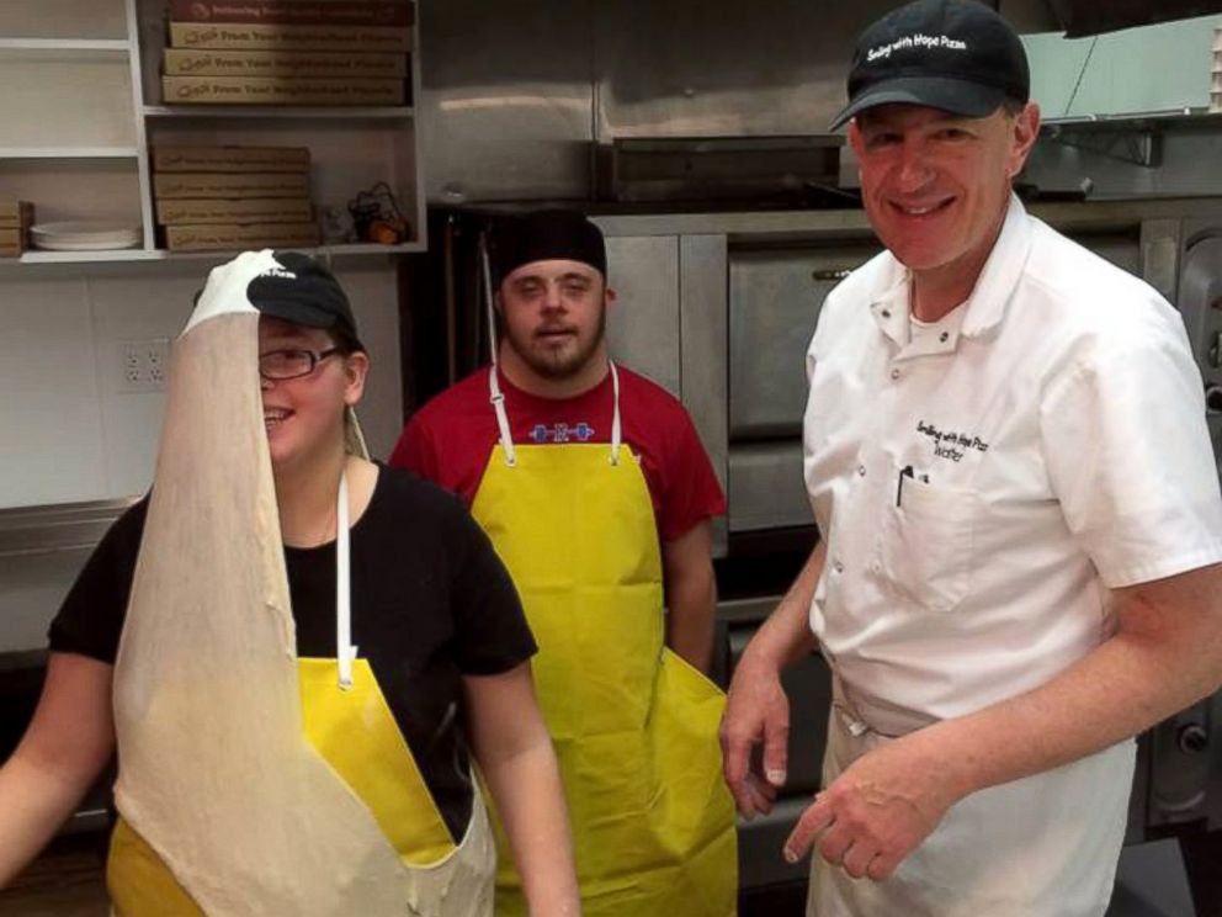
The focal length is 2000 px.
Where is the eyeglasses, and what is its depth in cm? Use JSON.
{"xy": [291, 362], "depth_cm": 230.4}
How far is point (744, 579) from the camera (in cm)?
361.8
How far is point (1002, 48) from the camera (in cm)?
224.0
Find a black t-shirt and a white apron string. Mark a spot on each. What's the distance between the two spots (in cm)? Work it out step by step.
Black t-shirt: at (394, 614), depth ~ 233.8 cm
White apron string: at (343, 590), depth ~ 231.4 cm
Gap in the image plane ~ 6.4 cm
Depth gap = 233.8 - 231.4 = 2.4 cm
Straight-line distance = sqrt(gap in the image plane**2 + depth gap**2) = sqrt(6.4**2 + 2.4**2) = 6.8 cm
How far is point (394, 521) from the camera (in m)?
2.379
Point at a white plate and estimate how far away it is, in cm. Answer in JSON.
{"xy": [83, 236], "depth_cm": 366.1}
